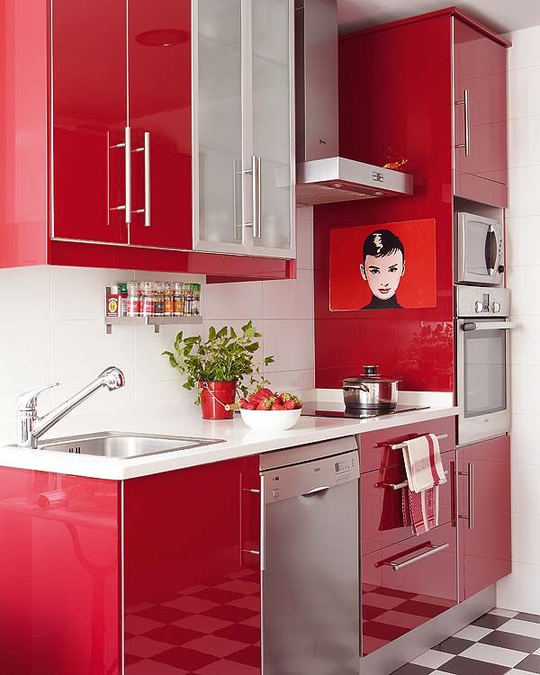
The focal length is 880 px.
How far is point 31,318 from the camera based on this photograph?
8.89 ft

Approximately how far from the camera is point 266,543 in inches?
102

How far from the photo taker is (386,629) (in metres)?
3.14

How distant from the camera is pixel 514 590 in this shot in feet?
13.0

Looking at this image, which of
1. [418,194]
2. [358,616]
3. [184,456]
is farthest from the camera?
[418,194]

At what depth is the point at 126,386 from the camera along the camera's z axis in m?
3.05

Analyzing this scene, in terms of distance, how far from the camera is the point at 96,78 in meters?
2.41

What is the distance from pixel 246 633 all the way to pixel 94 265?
1.12 meters

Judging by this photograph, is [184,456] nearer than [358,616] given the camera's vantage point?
Yes

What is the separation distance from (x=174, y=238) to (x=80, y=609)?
3.60ft

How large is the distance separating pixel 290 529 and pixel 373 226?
1.57m

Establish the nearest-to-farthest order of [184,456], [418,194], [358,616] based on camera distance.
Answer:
[184,456]
[358,616]
[418,194]

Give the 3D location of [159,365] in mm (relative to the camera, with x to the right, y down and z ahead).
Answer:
(-400, 103, 3182)

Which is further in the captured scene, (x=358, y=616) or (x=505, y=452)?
(x=505, y=452)

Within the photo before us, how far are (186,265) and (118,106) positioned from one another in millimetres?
533

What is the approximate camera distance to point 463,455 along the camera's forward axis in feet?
11.8

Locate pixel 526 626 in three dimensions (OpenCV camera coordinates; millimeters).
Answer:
(1090, 1227, 3723)

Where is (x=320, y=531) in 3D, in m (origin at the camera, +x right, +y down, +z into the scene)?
(0.16, 0.62, 2.80)

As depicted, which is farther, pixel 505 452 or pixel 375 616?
pixel 505 452

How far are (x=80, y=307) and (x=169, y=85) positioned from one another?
0.77 metres

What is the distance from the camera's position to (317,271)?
3.96 m

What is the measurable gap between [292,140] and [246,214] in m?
0.39

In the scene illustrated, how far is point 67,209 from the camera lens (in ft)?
7.62
